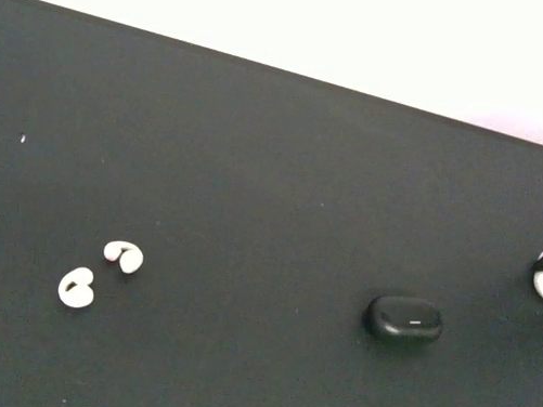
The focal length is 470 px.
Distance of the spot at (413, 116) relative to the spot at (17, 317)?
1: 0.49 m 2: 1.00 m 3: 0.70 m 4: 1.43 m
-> 1
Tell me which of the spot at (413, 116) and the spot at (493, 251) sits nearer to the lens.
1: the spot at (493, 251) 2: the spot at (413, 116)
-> 1
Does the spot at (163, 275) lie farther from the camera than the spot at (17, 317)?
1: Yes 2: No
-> 1
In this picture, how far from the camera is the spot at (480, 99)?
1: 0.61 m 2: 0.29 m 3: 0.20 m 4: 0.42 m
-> 1
